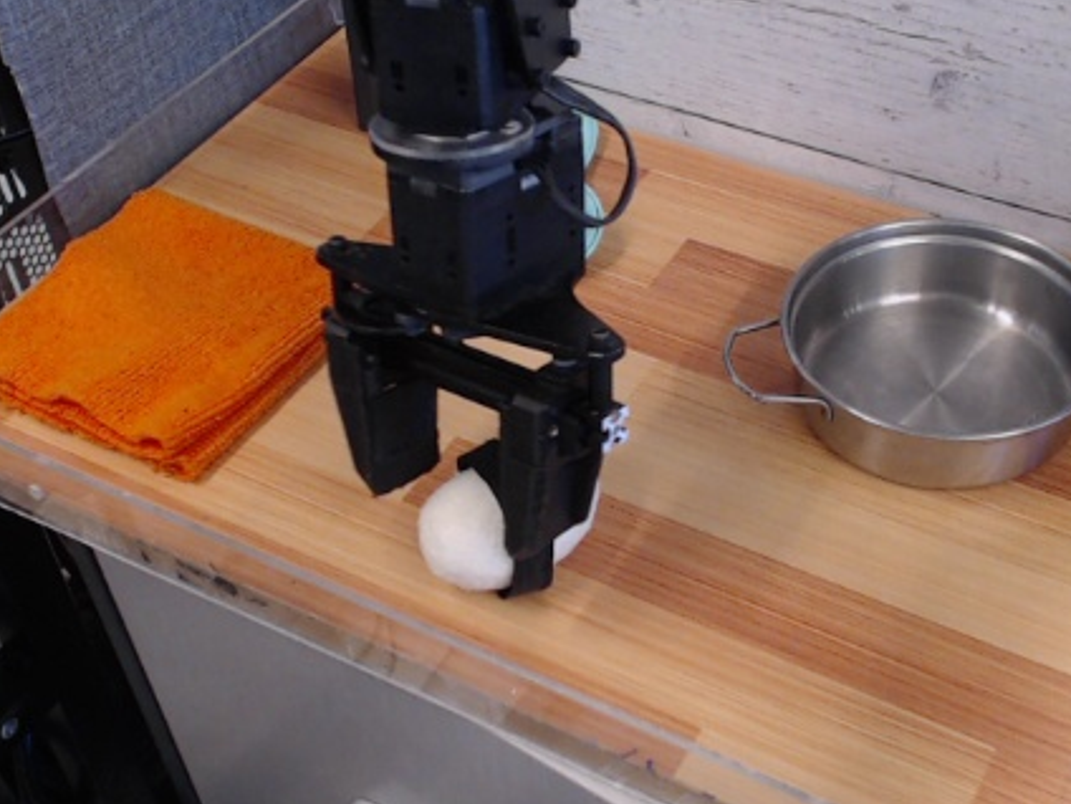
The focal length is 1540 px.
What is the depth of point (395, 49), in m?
0.356
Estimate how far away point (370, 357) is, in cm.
41.2
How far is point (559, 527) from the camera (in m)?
0.407
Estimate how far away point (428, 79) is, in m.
0.358
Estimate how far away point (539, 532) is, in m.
0.392
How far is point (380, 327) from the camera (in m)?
0.418
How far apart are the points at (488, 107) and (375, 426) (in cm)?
10.6
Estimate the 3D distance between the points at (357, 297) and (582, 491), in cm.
8.2
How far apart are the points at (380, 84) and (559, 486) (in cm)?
11.1
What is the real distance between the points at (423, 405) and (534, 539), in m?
0.066
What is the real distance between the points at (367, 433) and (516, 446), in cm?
6.1
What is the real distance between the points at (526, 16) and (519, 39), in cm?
0.5
